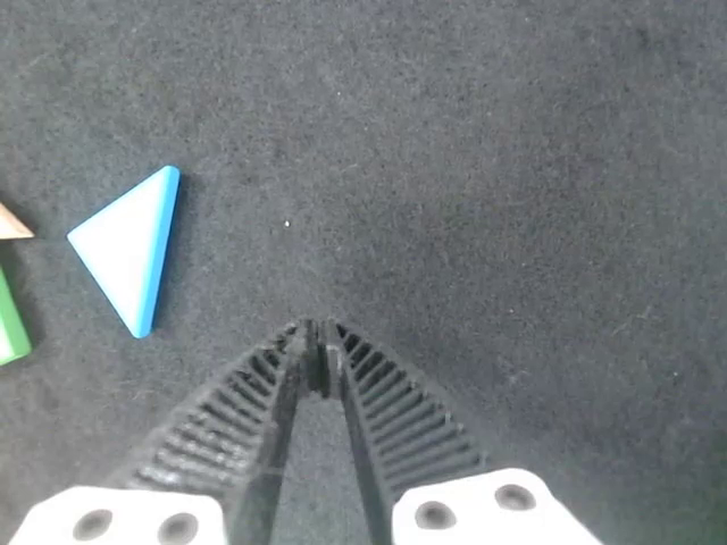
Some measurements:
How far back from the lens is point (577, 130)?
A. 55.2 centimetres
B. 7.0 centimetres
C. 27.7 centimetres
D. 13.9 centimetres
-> D.
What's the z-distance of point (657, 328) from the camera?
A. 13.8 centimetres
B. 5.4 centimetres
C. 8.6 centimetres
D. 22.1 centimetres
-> A.
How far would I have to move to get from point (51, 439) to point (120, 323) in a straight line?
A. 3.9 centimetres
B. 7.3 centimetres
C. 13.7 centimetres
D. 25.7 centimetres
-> A.
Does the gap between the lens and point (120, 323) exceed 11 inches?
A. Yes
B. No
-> B.
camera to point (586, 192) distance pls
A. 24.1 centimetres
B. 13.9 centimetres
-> B.
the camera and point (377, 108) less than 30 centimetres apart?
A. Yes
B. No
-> A.
